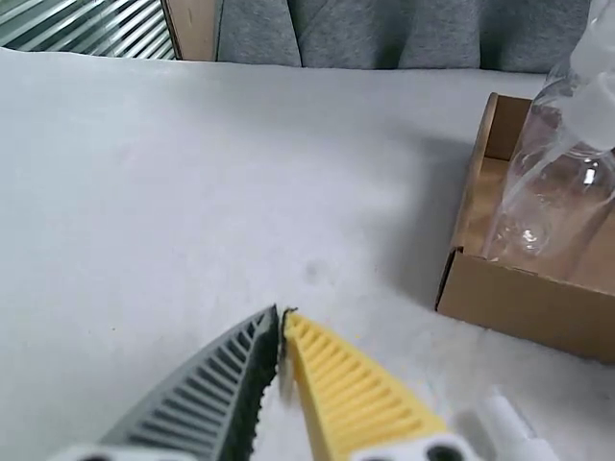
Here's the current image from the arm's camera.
**Question:** Is point [98, 122] nearer than 20 centimetres to the camera or not? Reply YES or NO.
**Answer:** NO

**Question:** So how far is point [589, 96] from point [416, 19] (centimetres)? Number only.
**Answer:** 27.8

**Question:** For this image, determine the depth of point [416, 19]. Measure in centimetres. Number only.
**Answer:** 39.4

**Question:** Guess how far point [368, 19] is from the lens. Measure in centimetres. Number only.
**Answer:** 40.6

